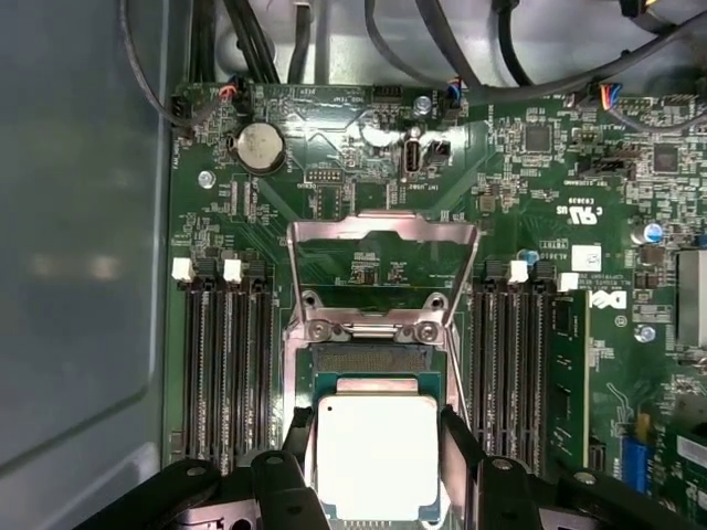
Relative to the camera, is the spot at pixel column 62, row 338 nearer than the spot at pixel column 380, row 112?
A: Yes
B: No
A
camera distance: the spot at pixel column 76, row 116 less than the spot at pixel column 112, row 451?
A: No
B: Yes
B
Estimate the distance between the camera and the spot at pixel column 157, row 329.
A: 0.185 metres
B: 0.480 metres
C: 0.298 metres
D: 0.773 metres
A
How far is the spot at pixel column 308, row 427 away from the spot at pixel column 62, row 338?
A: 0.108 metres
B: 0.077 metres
B
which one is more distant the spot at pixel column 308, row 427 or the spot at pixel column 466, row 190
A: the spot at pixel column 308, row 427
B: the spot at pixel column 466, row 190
B
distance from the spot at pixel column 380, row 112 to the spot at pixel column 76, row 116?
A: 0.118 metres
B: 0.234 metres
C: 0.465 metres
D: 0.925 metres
A
